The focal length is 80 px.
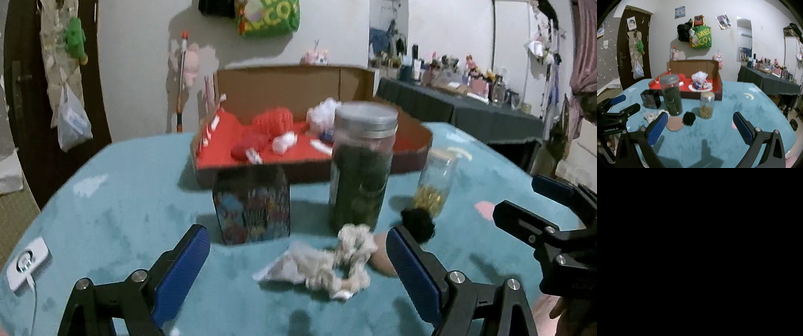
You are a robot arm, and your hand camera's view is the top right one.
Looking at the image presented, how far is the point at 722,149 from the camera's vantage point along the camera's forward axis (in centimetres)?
13.9

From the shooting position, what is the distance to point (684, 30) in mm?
899

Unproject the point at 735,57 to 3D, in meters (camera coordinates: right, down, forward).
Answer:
(0.598, -0.536, 1.161)

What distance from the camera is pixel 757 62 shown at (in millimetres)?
988

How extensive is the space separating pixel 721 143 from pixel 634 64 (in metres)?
1.487

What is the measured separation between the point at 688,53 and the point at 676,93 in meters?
1.210

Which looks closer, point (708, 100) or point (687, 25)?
point (708, 100)

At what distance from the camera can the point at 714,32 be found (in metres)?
1.028

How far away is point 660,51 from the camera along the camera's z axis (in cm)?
126.5

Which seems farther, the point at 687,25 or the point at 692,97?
the point at 687,25

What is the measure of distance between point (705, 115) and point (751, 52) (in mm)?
1418

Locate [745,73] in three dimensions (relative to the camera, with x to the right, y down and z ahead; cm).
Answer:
(67.3, -24.6, 101.6)

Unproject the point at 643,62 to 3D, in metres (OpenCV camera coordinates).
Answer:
(-1.124, -0.543, 1.190)

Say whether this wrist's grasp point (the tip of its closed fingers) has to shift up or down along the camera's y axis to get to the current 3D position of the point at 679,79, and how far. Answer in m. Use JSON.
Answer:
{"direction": "up", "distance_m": 0.093}

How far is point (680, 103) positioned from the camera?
24.4 centimetres

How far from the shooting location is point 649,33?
43.12 inches

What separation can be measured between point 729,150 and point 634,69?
1479 mm

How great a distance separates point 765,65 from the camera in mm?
865

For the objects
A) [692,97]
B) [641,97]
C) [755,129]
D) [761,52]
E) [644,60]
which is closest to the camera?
[755,129]

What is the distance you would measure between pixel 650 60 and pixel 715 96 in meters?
1.679

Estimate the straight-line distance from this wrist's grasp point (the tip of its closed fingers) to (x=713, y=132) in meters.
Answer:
0.104

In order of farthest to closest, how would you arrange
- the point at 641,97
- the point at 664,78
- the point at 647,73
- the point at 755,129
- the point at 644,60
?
the point at 647,73 > the point at 644,60 > the point at 641,97 > the point at 664,78 > the point at 755,129

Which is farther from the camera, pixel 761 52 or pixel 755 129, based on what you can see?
pixel 761 52

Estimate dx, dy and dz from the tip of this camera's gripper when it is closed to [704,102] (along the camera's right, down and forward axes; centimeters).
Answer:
(1.1, -0.3, 8.4)

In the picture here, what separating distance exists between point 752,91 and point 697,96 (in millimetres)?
331

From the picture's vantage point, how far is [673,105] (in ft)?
0.734

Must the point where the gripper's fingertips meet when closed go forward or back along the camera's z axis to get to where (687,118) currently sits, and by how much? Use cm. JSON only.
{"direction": "forward", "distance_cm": 7.3}
